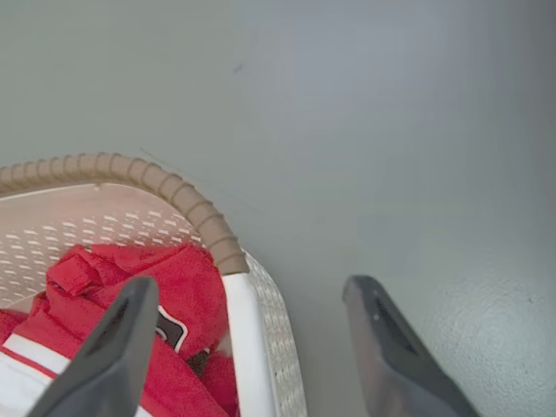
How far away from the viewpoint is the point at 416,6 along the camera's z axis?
0.308 meters

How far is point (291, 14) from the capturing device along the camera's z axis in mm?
333

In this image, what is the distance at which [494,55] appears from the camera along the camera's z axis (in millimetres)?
289

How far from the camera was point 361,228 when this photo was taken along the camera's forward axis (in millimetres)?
284

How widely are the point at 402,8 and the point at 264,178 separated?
13.4 centimetres

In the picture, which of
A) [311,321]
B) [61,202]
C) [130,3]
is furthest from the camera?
[130,3]

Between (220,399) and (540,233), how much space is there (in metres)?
0.190

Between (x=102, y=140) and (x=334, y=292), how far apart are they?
21.0 cm

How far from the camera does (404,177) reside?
0.939 feet

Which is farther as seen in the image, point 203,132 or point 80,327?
point 203,132

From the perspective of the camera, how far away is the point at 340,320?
0.891ft

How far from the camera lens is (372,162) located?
0.294m

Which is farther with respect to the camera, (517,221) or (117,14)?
(117,14)

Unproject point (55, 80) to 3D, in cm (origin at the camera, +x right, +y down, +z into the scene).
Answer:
(-18.2, -10.5, 38.2)

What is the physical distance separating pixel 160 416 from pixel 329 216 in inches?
5.85

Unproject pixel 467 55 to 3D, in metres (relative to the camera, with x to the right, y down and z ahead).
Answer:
(0.109, -0.088, 0.293)

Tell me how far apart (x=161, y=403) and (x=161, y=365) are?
0.062ft

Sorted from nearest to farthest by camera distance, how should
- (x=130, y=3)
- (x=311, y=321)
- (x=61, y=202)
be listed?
(x=61, y=202), (x=311, y=321), (x=130, y=3)

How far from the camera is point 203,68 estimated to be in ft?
1.128

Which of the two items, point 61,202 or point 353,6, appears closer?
point 61,202

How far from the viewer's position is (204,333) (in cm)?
25.2

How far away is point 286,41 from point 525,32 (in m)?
0.140

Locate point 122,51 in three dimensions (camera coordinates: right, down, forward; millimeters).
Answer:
(-121, -122, 368)
